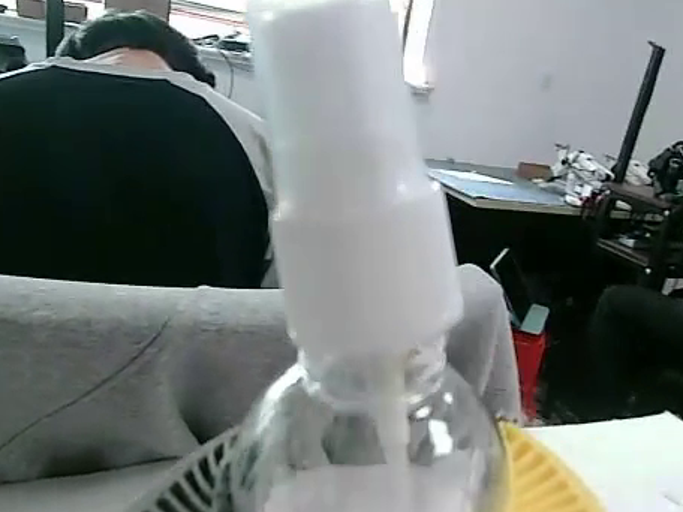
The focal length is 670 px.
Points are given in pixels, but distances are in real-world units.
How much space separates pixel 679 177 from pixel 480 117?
3.838 ft

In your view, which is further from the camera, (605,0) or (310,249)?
(605,0)

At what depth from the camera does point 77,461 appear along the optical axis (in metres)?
0.491

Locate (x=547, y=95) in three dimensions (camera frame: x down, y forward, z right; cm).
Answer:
(-77.1, 330.4, 99.0)

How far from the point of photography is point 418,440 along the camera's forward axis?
9.4 centimetres

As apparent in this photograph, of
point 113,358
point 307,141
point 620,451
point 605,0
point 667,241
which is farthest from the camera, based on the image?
point 605,0

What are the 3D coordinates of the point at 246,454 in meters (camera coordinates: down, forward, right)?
(0.030, 0.102, -0.015)

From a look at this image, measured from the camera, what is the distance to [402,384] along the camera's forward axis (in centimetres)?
9.3

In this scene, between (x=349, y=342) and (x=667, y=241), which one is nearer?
(x=349, y=342)

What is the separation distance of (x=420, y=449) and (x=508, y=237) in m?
2.380

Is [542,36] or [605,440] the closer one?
[605,440]

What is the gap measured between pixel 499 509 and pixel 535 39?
11.215 ft

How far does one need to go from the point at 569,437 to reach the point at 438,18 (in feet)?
9.243

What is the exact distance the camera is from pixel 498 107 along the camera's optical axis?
3302mm

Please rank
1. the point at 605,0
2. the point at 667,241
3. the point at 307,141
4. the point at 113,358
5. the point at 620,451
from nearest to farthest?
the point at 307,141 → the point at 113,358 → the point at 620,451 → the point at 667,241 → the point at 605,0

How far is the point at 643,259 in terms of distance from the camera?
7.129 feet

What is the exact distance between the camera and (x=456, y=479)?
95 millimetres

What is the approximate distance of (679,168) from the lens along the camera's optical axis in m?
2.329

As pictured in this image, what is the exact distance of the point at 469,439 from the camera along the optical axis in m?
0.098

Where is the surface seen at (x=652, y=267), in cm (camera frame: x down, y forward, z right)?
(3.6, 215.1, 98.9)

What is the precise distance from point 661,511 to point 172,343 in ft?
1.415

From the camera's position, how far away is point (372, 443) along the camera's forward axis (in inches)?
3.66

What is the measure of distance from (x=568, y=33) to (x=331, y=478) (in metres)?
3.484
